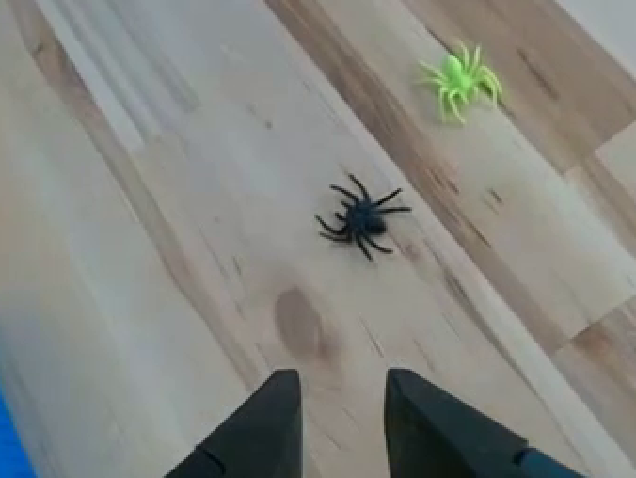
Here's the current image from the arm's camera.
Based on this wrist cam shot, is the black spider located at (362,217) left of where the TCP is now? No.
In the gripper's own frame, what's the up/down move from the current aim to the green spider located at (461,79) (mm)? up: 49
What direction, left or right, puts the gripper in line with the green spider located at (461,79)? right
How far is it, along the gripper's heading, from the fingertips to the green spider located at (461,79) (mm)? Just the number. 154
